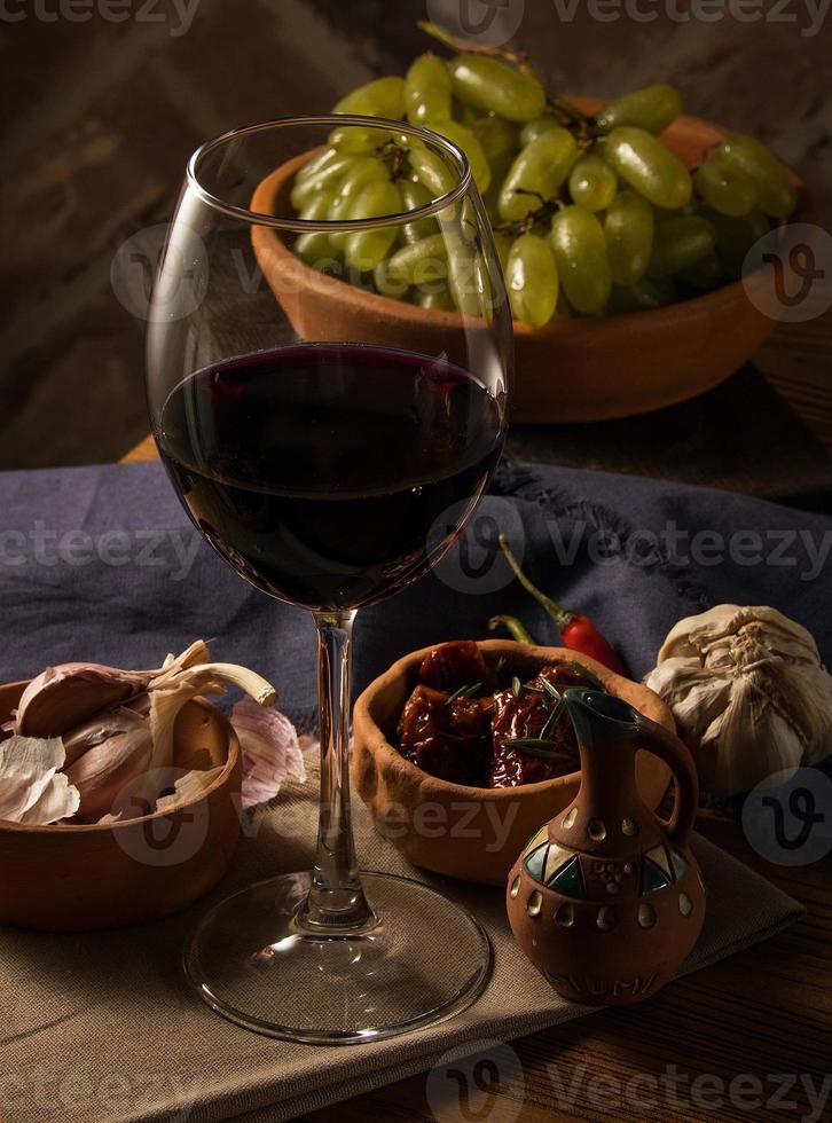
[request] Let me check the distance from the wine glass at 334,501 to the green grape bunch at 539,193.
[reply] 29.3 centimetres
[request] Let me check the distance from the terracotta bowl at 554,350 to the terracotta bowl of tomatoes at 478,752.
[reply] 21.9 centimetres
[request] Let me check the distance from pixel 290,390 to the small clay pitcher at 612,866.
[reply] 13.9 centimetres
